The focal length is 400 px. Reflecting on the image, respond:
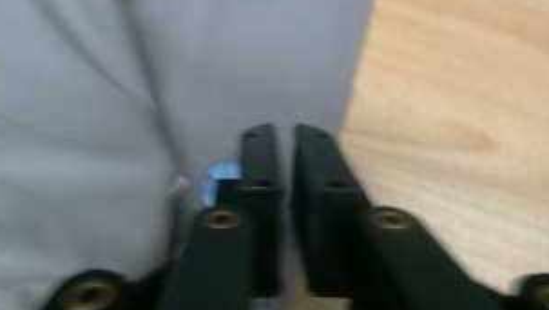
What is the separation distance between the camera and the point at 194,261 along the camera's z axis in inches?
2.40

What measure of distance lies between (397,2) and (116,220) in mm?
138

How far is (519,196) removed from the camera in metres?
0.133

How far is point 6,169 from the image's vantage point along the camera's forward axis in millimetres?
91

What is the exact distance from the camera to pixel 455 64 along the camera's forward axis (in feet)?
0.500

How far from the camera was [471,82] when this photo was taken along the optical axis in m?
0.150

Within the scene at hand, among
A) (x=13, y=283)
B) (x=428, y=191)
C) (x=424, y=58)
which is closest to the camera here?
(x=13, y=283)

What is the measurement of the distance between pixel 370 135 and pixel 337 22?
0.130 ft

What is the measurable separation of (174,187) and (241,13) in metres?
0.065

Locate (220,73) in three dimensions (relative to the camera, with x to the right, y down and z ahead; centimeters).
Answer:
(-1.6, -2.4, 11.4)

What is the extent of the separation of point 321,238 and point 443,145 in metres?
0.080

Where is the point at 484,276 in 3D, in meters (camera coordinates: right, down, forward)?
(0.062, 0.036, 0.122)

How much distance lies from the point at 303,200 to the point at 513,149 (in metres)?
0.095

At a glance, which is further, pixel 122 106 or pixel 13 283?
pixel 122 106

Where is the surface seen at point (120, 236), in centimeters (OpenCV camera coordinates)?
(-3.6, 1.9, 8.9)

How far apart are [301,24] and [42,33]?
82 mm

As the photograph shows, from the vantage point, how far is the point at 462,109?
0.145 meters

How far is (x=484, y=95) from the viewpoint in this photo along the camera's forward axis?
0.485ft

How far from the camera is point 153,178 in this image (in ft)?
0.311

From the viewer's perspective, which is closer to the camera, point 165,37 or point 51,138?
point 51,138

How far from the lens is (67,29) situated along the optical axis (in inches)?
4.60

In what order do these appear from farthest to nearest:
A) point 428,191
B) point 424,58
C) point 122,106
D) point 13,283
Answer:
point 424,58 > point 428,191 > point 122,106 > point 13,283
